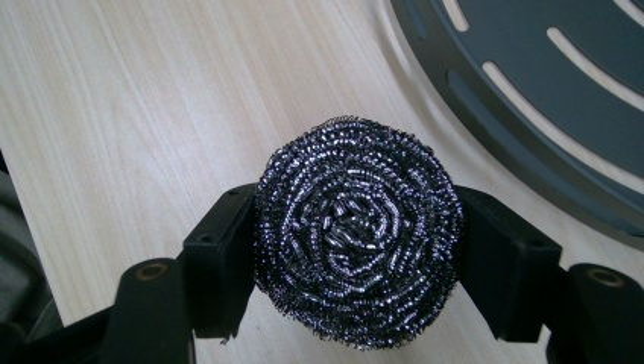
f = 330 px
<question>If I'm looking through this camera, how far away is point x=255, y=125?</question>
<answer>0.181 metres</answer>
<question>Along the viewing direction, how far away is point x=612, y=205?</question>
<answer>0.149 metres</answer>
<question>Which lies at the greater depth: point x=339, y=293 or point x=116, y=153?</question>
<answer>point x=116, y=153</answer>
